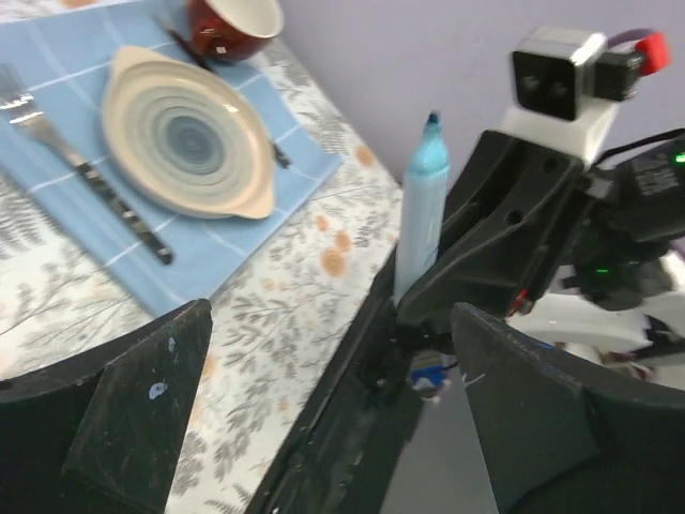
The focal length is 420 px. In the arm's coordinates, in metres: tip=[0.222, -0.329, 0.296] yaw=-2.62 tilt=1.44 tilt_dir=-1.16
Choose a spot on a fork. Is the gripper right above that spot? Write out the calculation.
Fork: pixel (19, 104)
Spot straight below the gripper: (117, 413)
Offset right in the image ≈ -0.144 m
Offset up in the image ≈ 0.237 m
Image right, in the arm's axes = (cos(yaw), sin(yaw)) = (cos(-2.62), sin(-2.62)) = (-0.867, -0.498)
Image up, in the arm's axes = (-sin(yaw), cos(yaw)) = (0.498, -0.867)
Move = offset right × image right + offset up × image up = -0.144 × (-0.867, -0.498) + 0.237 × (0.498, -0.867) = (0.243, -0.134) m
New position = tip + move = (0.222, -0.329) + (0.243, -0.134) = (0.465, -0.463) m
Distance to move = √(0.243² + (-0.134)²) = 0.277 m
Lined up (within 0.02 m)? 0.277 ≥ 0.02, so no
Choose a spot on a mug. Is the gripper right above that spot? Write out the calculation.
Mug: pixel (229, 29)
Spot straight below the gripper: (117, 413)
Offset right in the image ≈ -0.004 m
Offset up in the image ≈ 0.394 m
Image right, in the arm's axes = (cos(yaw), sin(yaw)) = (cos(-2.62), sin(-2.62)) = (-0.867, -0.498)
Image up, in the arm's axes = (-sin(yaw), cos(yaw)) = (0.498, -0.867)
Move = offset right × image right + offset up × image up = -0.004 × (-0.867, -0.498) + 0.394 × (0.498, -0.867) = (0.200, -0.340) m
New position = tip + move = (0.222, -0.329) + (0.200, -0.340) = (0.422, -0.669) m
Distance to move = √(0.200² + (-0.340)²) = 0.394 m
Lined up (within 0.02 m)? 0.394 ≥ 0.02, so no
